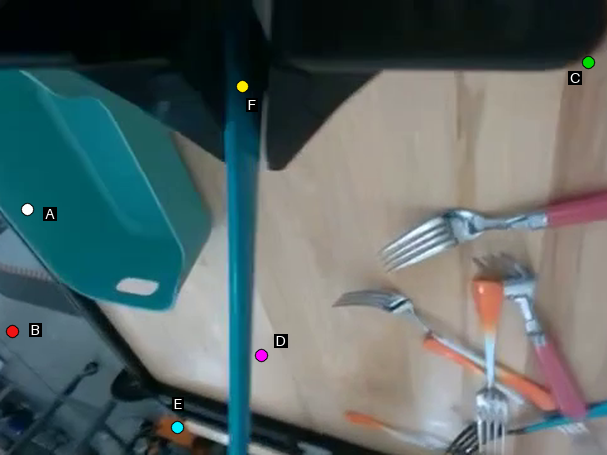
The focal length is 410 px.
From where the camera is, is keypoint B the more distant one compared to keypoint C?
yes
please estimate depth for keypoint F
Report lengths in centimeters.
7.9
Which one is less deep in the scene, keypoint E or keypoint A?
keypoint A
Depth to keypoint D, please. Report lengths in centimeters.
48.3
